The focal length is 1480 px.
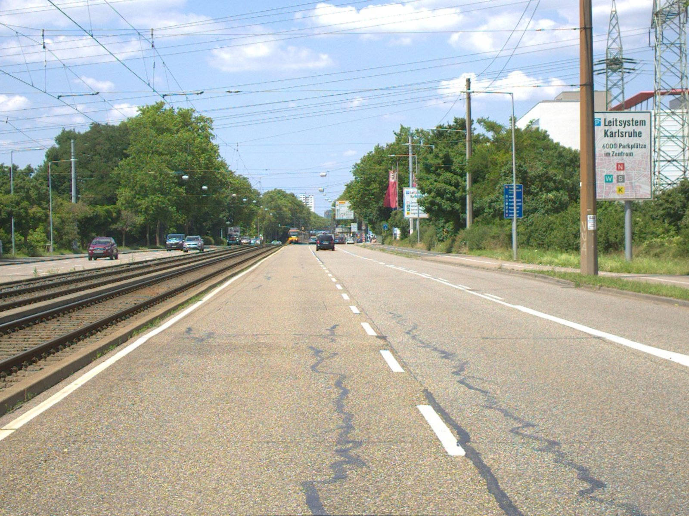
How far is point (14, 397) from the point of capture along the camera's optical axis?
46.9 feet

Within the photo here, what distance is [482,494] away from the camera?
8680 millimetres

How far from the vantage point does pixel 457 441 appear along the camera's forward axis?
10733 mm

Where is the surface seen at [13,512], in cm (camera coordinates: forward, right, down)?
(803, -180, 138)

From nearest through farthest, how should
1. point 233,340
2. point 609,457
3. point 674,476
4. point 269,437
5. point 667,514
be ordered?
point 667,514 < point 674,476 < point 609,457 < point 269,437 < point 233,340

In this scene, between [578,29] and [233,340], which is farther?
[578,29]

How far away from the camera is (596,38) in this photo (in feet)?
143

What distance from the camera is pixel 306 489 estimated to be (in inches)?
345

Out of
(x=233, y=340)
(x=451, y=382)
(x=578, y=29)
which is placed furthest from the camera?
(x=578, y=29)

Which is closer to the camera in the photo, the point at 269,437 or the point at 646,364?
the point at 269,437

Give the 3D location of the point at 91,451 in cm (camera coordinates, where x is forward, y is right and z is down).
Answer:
(1027, -176, 134)

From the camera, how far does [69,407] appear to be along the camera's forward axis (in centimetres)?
1274

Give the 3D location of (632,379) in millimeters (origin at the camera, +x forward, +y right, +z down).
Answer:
(15193, 2962, 1246)

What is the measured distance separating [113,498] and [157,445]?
6.82 feet

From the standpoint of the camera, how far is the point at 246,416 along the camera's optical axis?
12.2m

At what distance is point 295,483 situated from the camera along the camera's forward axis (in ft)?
29.4

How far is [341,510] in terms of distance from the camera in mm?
8203

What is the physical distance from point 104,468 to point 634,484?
337 centimetres

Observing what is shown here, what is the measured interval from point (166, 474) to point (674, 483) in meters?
3.13

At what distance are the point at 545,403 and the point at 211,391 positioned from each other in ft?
10.6

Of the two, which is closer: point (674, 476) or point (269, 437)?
point (674, 476)

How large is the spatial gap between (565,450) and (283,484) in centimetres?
245

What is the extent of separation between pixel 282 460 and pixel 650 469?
2407 millimetres
